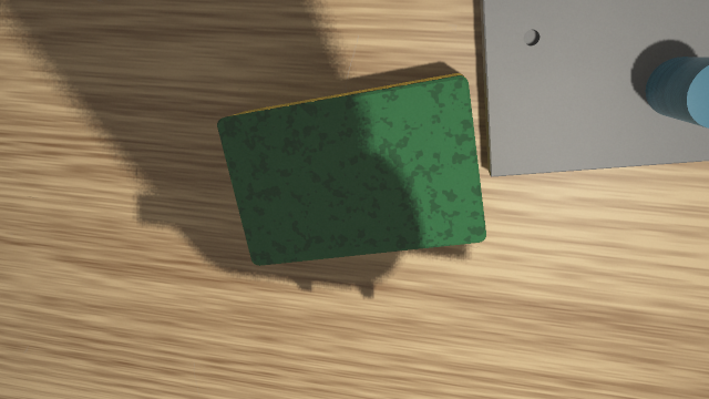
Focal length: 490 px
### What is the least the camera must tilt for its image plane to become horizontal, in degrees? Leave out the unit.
19

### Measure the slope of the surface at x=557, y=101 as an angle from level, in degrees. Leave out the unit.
0

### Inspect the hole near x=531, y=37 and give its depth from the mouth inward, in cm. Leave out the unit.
0.4

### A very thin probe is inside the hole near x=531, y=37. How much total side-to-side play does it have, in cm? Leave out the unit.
0.6

